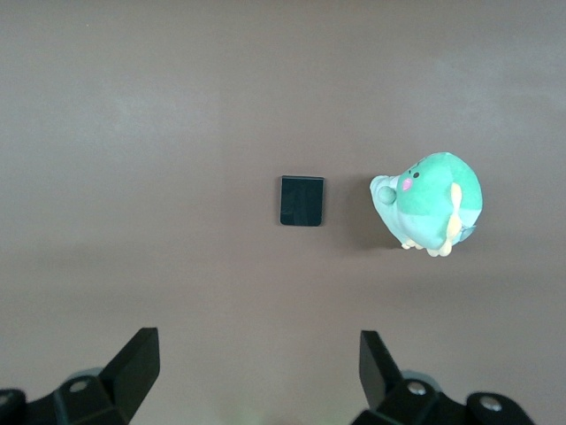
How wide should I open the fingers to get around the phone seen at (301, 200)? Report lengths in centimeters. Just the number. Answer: 7
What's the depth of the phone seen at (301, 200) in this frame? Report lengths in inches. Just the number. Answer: 23
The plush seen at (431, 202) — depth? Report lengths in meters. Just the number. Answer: 0.42
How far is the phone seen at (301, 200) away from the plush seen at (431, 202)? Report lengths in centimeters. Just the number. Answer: 23
